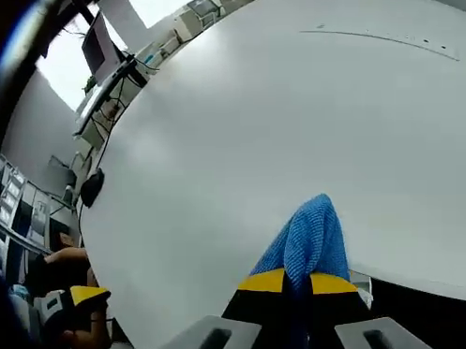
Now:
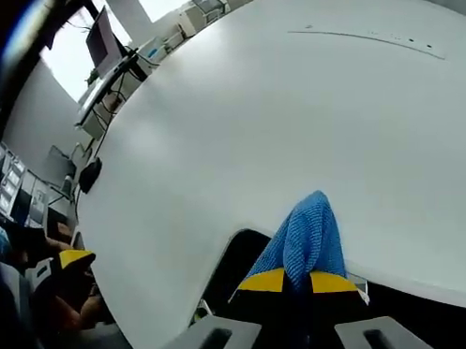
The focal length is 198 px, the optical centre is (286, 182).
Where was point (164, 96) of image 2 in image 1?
[165, 102]
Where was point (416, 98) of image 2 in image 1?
[426, 99]
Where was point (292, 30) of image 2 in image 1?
[293, 31]
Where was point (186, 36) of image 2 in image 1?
[182, 41]
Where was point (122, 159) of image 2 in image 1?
[124, 169]
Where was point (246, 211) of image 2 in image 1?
hidden
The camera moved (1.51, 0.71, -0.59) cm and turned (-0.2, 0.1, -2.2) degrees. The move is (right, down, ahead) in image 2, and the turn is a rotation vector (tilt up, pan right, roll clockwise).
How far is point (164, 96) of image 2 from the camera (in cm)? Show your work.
Match in image 1: (165, 102)
Lens distortion: too large to triangulate
Depth ≈ 31.5 cm
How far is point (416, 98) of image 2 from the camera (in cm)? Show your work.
Match in image 1: (426, 99)
Lens distortion: too large to triangulate
Depth ≈ 17.4 cm
